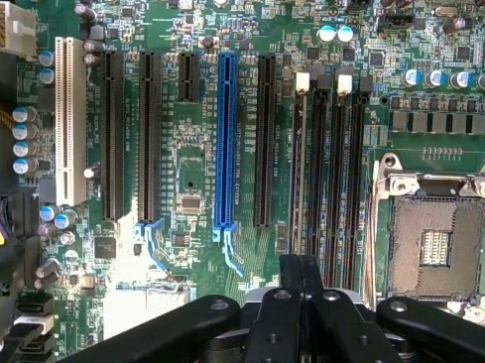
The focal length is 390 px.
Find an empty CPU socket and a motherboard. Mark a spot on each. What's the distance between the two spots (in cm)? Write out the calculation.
Empty CPU socket: pixel (437, 243), depth ≈ 21.3 cm
Motherboard: pixel (198, 153), depth ≈ 21.3 cm
Difference in the image plane ≈ 14.0 cm
Depth difference = 21.3 − 21.3 = 0.0 cm
Distance = √(difference in the image plane² + depth difference²) = √(14.0² + 0.0²) = 14.0 cm
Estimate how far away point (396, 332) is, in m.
0.097
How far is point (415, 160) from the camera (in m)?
0.211
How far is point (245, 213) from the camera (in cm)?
21.5
